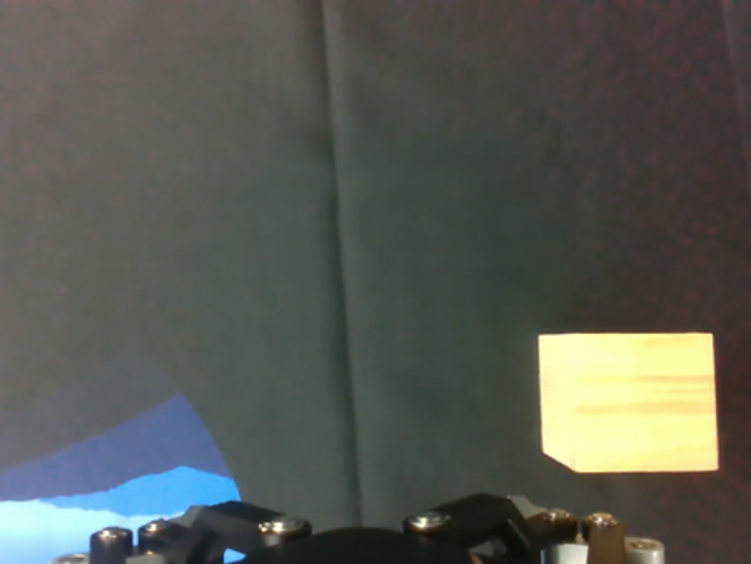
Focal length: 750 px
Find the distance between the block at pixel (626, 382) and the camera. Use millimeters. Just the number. 324
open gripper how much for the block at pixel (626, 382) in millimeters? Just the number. 78
